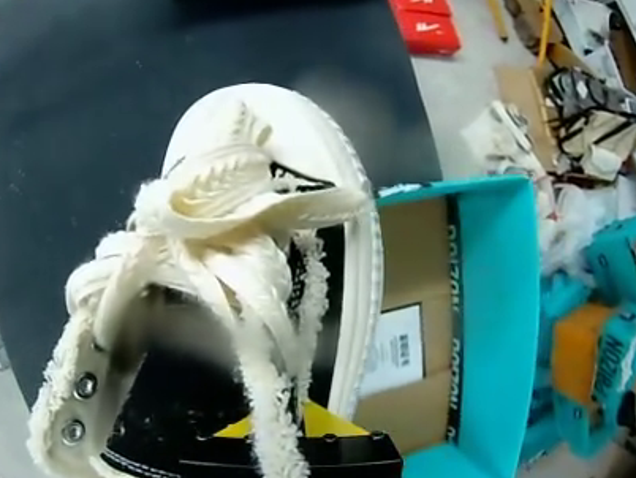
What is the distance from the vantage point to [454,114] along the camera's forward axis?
1.270 metres

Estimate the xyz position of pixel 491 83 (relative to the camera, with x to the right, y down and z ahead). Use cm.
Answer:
(80.9, -75.1, 129.3)

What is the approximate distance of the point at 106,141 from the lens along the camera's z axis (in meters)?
0.348

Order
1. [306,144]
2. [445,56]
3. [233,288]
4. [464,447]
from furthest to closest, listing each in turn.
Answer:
1. [445,56]
2. [464,447]
3. [306,144]
4. [233,288]

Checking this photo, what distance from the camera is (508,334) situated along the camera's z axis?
0.328 m

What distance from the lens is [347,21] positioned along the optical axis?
0.401 metres

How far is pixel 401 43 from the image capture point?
1.364ft

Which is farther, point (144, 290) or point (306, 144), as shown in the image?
point (306, 144)

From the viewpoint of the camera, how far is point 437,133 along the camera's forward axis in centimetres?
126.4

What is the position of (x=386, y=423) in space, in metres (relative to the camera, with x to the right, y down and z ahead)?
(0.104, 0.261, 0.422)

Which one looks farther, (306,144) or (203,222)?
(306,144)

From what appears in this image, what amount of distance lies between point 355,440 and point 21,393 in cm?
56.3

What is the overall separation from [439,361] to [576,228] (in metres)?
1.196

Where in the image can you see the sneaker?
[263, 193]

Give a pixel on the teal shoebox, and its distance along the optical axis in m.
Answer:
(483, 320), 0.367 m

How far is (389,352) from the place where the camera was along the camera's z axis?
42.0 cm

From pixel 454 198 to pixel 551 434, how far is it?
1.659 meters

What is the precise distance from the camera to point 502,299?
1.100ft

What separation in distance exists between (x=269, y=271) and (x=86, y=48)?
488 mm
